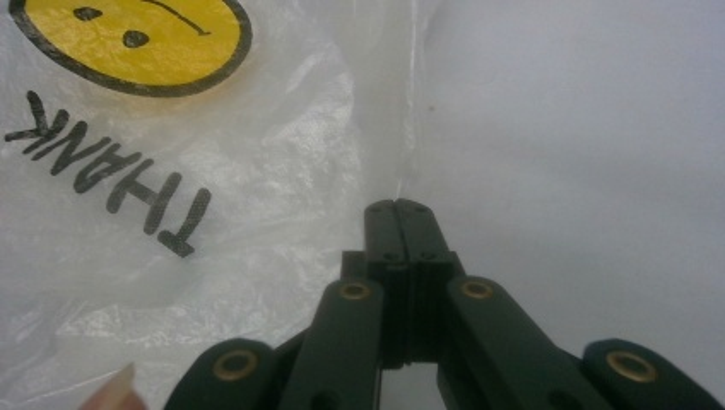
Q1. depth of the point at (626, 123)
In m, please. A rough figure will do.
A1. 0.15 m from the camera.

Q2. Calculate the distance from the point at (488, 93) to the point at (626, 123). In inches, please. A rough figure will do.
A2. I get 2 in.

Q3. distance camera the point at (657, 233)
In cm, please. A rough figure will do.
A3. It's 13 cm away.

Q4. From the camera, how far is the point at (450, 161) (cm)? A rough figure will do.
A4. Somewhere near 16 cm.

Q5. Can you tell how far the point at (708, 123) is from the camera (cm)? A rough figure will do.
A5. Looks like 15 cm.

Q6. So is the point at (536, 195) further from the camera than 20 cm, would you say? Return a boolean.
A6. false

